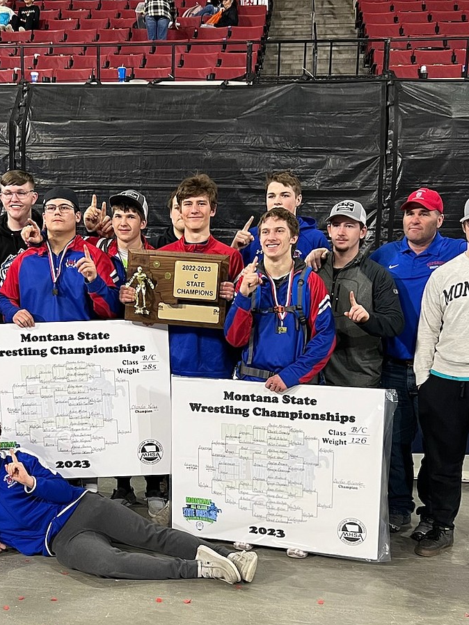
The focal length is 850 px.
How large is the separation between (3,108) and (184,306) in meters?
5.73

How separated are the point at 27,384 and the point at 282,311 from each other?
1.70 meters

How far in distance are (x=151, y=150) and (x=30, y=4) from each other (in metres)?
6.81

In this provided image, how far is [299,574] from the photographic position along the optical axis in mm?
4478

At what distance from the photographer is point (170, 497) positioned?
17.1 feet

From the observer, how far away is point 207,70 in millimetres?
12174

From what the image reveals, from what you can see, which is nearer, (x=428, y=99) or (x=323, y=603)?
(x=323, y=603)

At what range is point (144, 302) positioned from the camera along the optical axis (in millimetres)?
4940

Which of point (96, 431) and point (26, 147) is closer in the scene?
point (96, 431)

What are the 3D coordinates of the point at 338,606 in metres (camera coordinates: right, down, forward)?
(0.52, 1.45, 4.10)

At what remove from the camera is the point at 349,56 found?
49.5 ft

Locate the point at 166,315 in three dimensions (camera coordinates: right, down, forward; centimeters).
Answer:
(-39, 2, 490)

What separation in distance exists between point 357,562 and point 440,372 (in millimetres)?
1152

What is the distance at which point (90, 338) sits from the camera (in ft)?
17.2

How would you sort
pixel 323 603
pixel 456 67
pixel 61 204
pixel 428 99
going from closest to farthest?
pixel 323 603 → pixel 61 204 → pixel 428 99 → pixel 456 67

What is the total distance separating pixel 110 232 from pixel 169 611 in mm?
2705

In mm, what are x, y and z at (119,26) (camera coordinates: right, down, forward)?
(-1970, -4830, 14789)

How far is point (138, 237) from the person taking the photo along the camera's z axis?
17.2 feet

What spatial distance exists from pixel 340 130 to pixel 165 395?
478 centimetres

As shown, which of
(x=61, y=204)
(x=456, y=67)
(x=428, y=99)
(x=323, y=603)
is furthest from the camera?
(x=456, y=67)

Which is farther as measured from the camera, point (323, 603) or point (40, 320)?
point (40, 320)

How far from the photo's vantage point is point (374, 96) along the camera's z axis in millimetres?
9107

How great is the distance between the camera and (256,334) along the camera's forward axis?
482 cm
